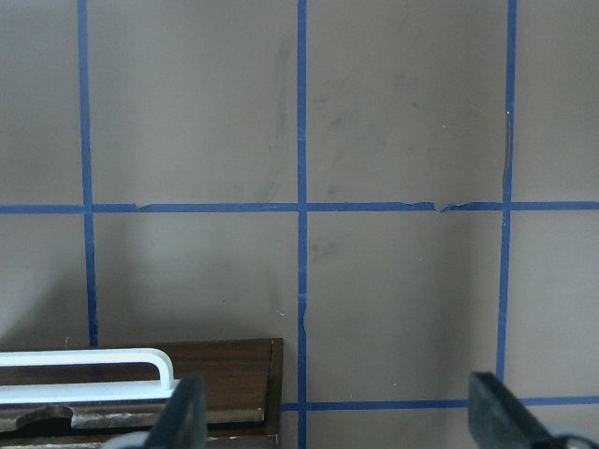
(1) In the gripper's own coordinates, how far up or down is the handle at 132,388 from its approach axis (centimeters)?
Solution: 8.8 cm down
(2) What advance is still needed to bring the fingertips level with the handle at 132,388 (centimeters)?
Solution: about 17.6 cm
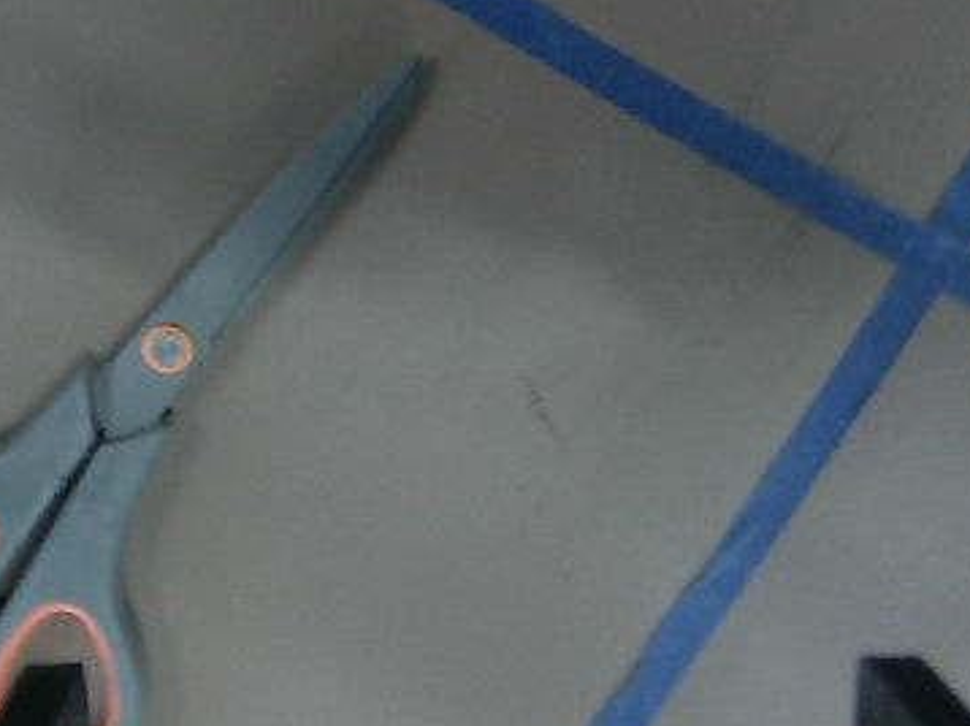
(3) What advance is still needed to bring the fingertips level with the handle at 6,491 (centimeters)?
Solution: about 11.6 cm
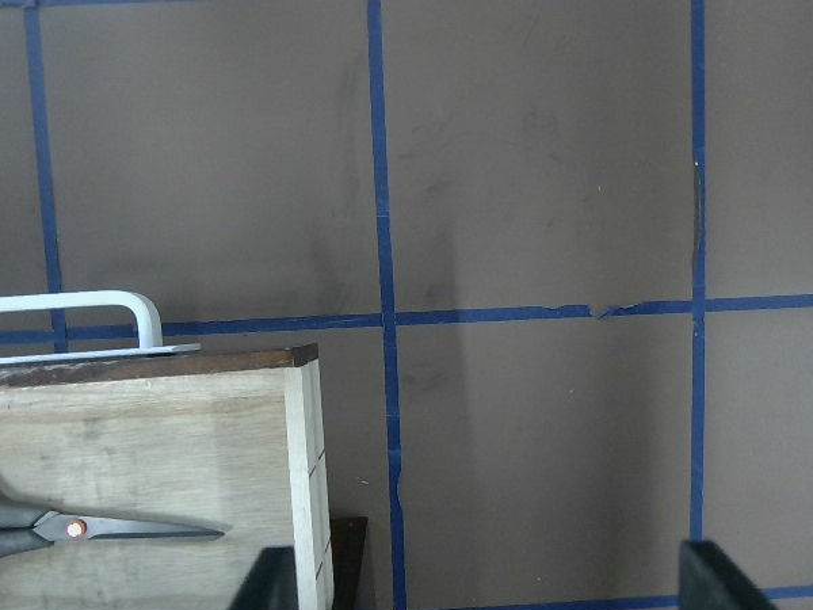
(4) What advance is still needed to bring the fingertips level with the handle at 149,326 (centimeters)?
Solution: about 16.7 cm
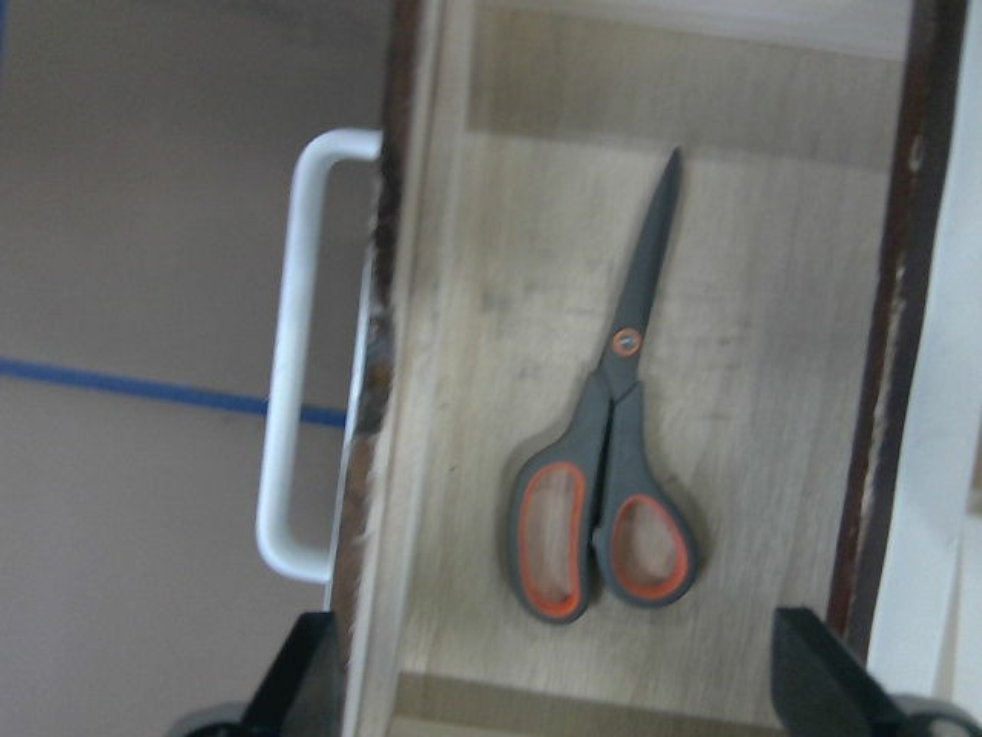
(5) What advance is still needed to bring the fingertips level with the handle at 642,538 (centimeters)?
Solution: about 13.2 cm
